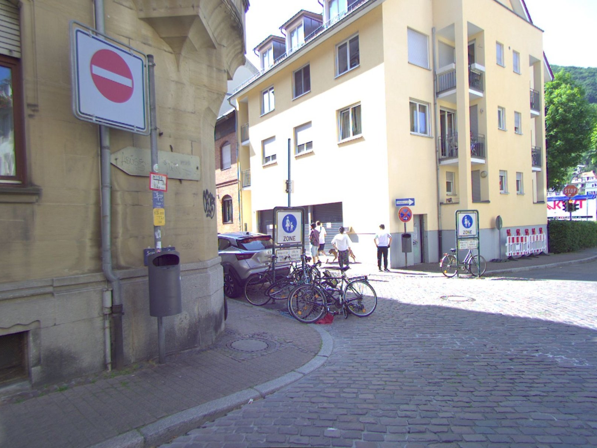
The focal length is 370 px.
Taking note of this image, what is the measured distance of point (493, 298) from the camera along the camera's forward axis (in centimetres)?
751

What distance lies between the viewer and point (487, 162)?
16.3m

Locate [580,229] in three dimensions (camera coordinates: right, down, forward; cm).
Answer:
(1670, 31, 2215)

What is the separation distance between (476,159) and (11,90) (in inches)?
649

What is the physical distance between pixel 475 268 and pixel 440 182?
479 cm

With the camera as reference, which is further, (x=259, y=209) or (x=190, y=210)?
(x=259, y=209)

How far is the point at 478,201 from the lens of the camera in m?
15.7

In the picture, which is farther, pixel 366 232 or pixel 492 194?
pixel 492 194

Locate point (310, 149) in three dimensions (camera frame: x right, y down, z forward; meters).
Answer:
(0.56, -3.46, 17.74)

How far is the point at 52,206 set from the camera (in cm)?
377

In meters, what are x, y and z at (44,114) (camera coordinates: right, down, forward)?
(-2.62, -1.08, 3.75)

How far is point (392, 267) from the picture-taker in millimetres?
13353

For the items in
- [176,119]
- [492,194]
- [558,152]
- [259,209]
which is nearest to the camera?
[176,119]

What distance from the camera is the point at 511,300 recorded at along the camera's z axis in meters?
7.31

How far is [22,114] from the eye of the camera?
12.1 ft

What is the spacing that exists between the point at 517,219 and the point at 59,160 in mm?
19234

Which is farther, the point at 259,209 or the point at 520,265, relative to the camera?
the point at 259,209

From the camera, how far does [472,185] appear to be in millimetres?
16642

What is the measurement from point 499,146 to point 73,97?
58.0 ft

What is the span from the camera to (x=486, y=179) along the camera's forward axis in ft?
53.1

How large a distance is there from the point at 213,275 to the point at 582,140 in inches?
1937

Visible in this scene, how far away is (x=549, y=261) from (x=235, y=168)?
17.7 m

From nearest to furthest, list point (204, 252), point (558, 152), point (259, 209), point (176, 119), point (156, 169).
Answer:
point (156, 169)
point (176, 119)
point (204, 252)
point (259, 209)
point (558, 152)
